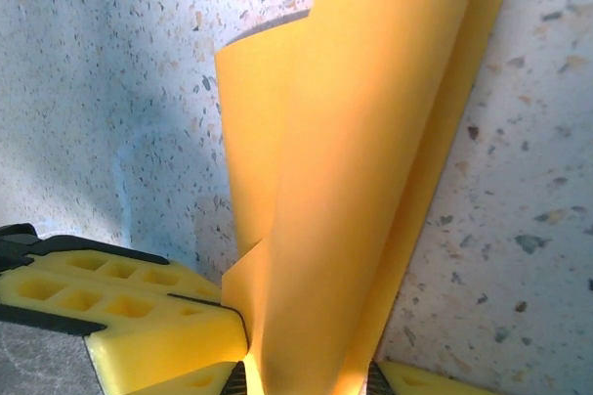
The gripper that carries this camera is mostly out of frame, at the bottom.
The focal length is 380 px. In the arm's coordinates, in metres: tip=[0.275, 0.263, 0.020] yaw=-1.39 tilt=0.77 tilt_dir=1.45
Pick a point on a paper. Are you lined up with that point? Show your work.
Paper: at (338, 176)
Going straight down, the gripper lands at: (307, 380)
Offset right in the picture ≈ 0.013 m
Offset up in the picture ≈ 0.050 m
Picture right, in the arm's axes = (cos(yaw), sin(yaw)) = (cos(-1.39), sin(-1.39)) = (0.180, -0.984)
Picture up, in the arm's axes = (-sin(yaw), cos(yaw)) = (0.984, 0.180)
Move = offset right × picture right + offset up × picture up = 0.013 × (0.180, -0.984) + 0.050 × (0.984, 0.180) = (0.052, -0.004) m
Goal = tip + move = (0.275, 0.263) + (0.052, -0.004) = (0.327, 0.259) m
Distance to move = √(0.052² + (-0.004)²) = 0.052 m
Lined up (within 0.02 m)? 0.052 ≥ 0.02, so no
